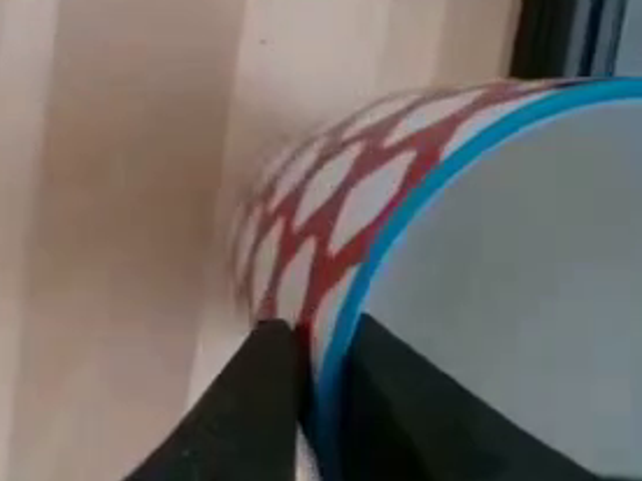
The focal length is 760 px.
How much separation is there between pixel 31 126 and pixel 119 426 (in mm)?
76

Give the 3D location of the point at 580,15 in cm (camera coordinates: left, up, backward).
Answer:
(-7.6, 6.7, -23.6)

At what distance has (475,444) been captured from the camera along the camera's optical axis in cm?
7.1

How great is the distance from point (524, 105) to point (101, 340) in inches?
4.51

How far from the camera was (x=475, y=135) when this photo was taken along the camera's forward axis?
0.099 metres

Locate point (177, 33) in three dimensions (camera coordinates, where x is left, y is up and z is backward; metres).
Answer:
(0.033, 0.048, -0.172)

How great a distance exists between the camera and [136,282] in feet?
0.583

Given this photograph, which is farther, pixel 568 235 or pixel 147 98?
pixel 147 98

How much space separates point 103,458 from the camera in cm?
18.1

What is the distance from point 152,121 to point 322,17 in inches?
2.12

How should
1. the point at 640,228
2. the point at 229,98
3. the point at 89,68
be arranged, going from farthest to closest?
the point at 229,98, the point at 89,68, the point at 640,228

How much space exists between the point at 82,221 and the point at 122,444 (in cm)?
5.7

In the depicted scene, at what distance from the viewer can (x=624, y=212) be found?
14.0cm

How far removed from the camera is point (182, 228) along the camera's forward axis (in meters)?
0.182

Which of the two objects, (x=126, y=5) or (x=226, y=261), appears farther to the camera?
(x=226, y=261)

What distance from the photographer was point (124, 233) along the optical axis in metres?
0.173

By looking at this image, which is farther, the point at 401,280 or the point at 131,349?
the point at 131,349

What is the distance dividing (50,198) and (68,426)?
55 mm

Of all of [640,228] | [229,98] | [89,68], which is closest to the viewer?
[640,228]

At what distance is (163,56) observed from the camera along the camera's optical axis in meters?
0.171

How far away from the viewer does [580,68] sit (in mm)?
240

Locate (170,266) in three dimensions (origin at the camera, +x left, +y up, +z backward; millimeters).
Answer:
(37, -6, -182)

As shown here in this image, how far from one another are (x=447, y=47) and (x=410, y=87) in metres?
0.018
